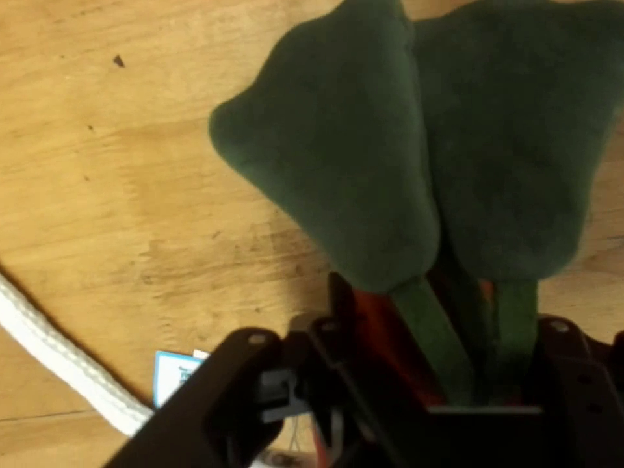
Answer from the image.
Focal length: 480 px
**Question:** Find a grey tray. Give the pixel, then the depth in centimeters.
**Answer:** No grey tray visible

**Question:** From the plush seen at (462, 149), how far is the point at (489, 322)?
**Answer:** 4.3 centimetres

